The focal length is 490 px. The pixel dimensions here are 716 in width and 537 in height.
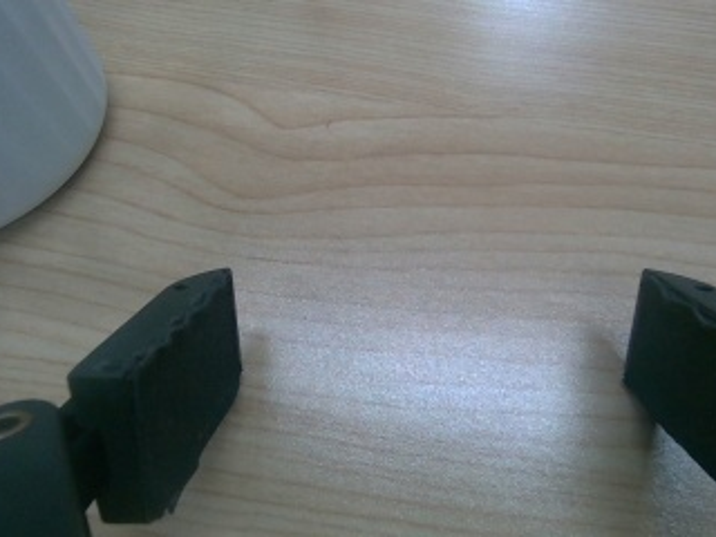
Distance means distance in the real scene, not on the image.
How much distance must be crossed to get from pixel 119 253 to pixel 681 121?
15.4 cm

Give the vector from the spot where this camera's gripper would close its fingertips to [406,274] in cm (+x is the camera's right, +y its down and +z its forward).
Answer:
(-0.5, -0.5, 0.3)

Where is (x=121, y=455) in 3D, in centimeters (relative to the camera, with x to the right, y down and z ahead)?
(-3.0, 2.4, 6.4)

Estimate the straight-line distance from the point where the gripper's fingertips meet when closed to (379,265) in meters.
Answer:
0.014

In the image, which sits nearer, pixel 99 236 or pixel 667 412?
pixel 667 412

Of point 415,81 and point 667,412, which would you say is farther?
point 415,81

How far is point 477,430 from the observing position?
0.320ft

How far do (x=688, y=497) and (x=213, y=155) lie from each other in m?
0.135

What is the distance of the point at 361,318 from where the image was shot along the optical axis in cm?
11.0

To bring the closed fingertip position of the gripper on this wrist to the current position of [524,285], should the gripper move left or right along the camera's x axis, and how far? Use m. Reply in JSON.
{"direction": "right", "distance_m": 0.023}

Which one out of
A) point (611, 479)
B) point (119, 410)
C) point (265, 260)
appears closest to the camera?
point (119, 410)

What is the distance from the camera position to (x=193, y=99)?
0.477ft

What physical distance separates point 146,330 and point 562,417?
0.262 ft

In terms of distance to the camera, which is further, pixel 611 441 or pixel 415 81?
pixel 415 81

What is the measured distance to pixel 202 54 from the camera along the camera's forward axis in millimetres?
154

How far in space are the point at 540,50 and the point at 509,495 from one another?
12.8 centimetres

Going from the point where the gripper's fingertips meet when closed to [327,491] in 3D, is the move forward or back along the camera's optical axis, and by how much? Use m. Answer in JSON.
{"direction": "back", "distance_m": 0.017}

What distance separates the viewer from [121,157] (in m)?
0.136

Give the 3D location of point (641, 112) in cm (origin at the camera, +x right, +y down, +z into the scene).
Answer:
(8.1, -4.5, 13.3)

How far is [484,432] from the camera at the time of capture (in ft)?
0.319

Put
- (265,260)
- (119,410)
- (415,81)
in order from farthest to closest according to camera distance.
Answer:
(415,81), (265,260), (119,410)

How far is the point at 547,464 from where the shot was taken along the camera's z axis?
9.4 cm

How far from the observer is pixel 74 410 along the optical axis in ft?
0.209

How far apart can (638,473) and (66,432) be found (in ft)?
0.321

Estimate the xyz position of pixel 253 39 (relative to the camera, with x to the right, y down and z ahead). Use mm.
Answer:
(-33, -73, 157)

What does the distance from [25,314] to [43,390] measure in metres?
0.020

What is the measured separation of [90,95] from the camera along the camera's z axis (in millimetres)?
130
